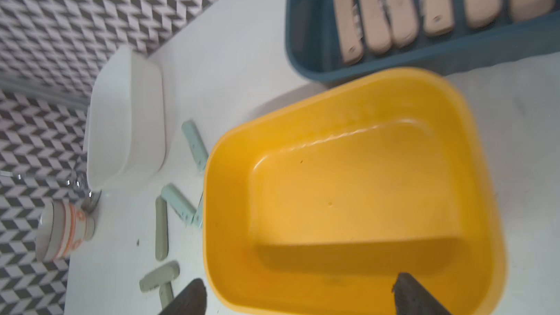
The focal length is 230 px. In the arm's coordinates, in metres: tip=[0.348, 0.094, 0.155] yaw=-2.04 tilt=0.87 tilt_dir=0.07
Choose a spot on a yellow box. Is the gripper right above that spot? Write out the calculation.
Yellow box: pixel (348, 187)
Going straight down, the gripper lands at: (361, 251)
Error right in the image ~ -0.008 m
Error up in the image ~ 0.053 m
Image right, in the arm's axes = (cos(yaw), sin(yaw)) = (cos(-2.04), sin(-2.04)) = (-0.452, -0.892)
Image up, in the arm's axes = (-sin(yaw), cos(yaw)) = (0.892, -0.452)
Move = error right * image right + error up * image up = -0.008 * (-0.452, -0.892) + 0.053 * (0.892, -0.452) = (0.051, -0.017) m
Target = tip + move = (0.348, 0.094) + (0.051, -0.017) = (0.399, 0.077) m
Distance to move = sqrt(0.051**2 + (-0.017)**2) = 0.054 m
Lined up (within 0.02 m)? 0.054 >= 0.02, so no
